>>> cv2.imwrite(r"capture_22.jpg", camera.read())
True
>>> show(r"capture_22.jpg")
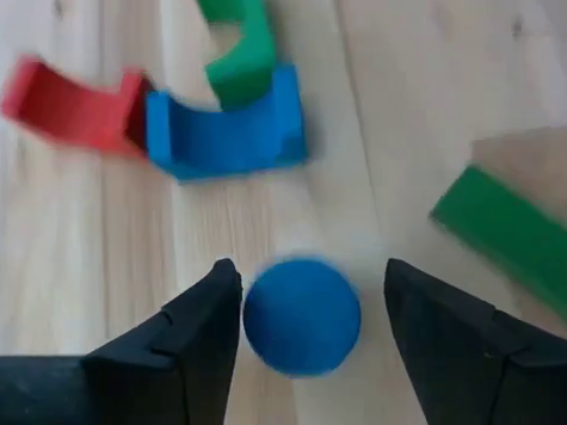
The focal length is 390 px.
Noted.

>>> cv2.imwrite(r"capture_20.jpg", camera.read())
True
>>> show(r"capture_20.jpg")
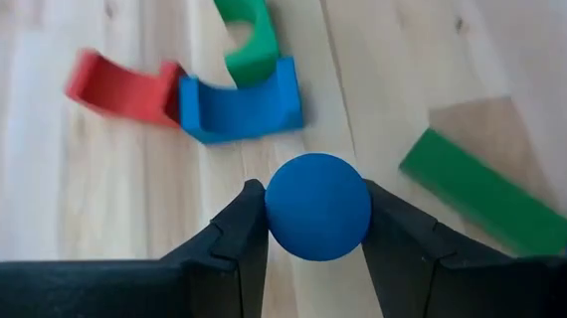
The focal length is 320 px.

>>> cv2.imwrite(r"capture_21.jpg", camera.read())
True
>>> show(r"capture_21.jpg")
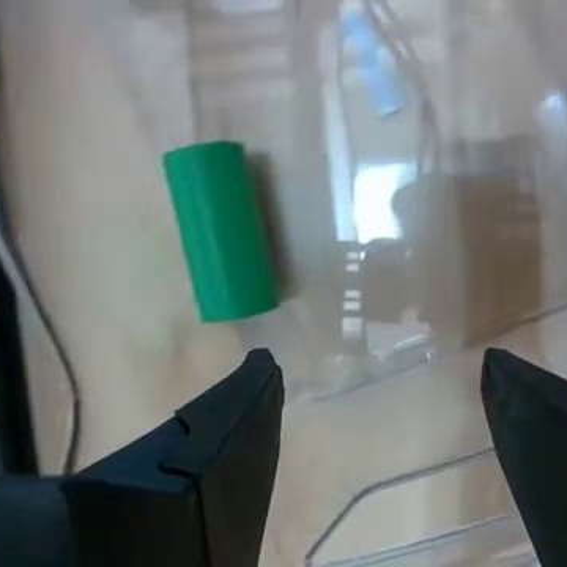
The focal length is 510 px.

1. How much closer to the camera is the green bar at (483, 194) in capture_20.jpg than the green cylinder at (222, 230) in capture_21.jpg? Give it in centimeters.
2.6 centimetres
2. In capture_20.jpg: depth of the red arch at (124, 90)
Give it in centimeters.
19.3 centimetres
